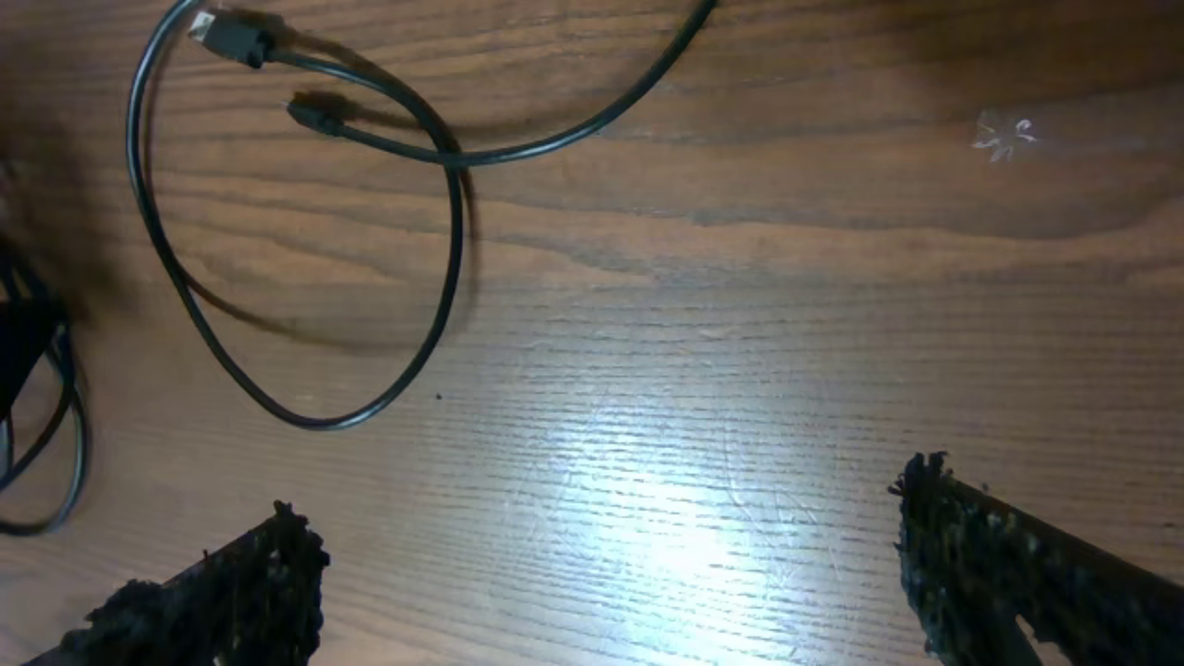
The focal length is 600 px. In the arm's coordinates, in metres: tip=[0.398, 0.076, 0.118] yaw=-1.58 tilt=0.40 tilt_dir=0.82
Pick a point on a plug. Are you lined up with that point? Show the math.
Plug: pixel (224, 30)
Going straight down, the gripper lands at: (693, 372)
Gap right in the image ≈ -0.183 m
Gap up in the image ≈ 0.125 m
Image right, in the arm's axes = (cos(yaw), sin(yaw)) = (cos(-1.58), sin(-1.58)) = (-0.009, -1.000)
Image up, in the arm's axes = (-sin(yaw), cos(yaw)) = (1.000, -0.009)
Move = gap right * image right + gap up * image up = -0.183 * (-0.009, -1.000) + 0.125 * (1.000, -0.009) = (0.127, 0.182) m
New position = tip + move = (0.398, 0.076) + (0.127, 0.182) = (0.525, 0.258) m
Length of the move = sqrt(0.127^2 + 0.182^2) = 0.222 m
Lined up (within 0.02 m)? 0.222 >= 0.02, so no
